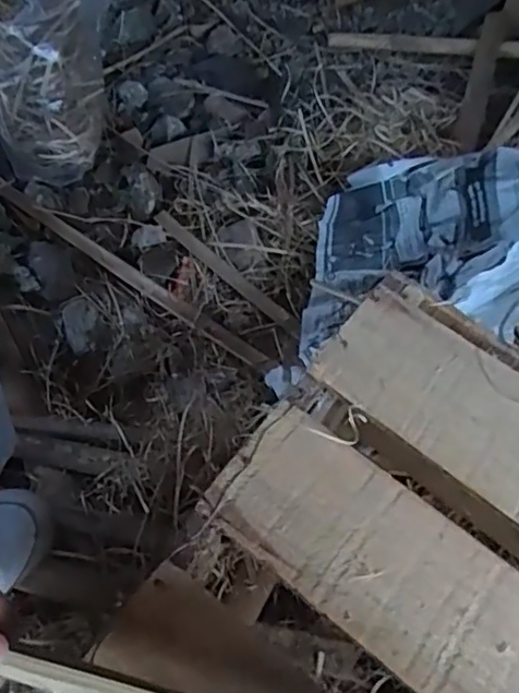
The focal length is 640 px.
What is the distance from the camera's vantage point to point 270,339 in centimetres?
92.8

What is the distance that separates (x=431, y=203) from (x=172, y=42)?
709 mm

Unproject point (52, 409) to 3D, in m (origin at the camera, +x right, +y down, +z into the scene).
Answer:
(-0.262, 0.080, 0.777)

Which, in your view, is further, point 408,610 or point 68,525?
point 68,525

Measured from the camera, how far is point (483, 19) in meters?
1.404

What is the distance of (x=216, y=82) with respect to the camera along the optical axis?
1263 mm

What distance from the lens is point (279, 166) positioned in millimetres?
1122

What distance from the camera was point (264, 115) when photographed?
49.00 inches

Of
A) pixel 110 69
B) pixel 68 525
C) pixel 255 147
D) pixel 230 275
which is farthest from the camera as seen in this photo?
pixel 110 69

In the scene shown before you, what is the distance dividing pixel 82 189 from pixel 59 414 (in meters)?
0.479

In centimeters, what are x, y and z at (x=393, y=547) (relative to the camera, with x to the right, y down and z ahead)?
(7.3, 11.3, 37.2)

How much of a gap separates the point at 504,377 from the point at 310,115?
2.738ft

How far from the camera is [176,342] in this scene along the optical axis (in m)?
0.913

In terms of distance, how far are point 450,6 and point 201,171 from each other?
737mm

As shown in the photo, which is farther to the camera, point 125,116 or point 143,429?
point 125,116

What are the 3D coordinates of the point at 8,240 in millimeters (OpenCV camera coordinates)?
(-381, -160, 921)

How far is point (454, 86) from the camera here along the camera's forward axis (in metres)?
1.339

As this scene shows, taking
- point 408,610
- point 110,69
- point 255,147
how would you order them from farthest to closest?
1. point 110,69
2. point 255,147
3. point 408,610

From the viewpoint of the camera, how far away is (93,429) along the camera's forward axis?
75.9 centimetres

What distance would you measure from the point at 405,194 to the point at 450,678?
2.520 ft

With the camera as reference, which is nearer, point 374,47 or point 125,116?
point 125,116

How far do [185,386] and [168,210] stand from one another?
33.8 cm

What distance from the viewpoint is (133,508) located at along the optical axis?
28.18 inches
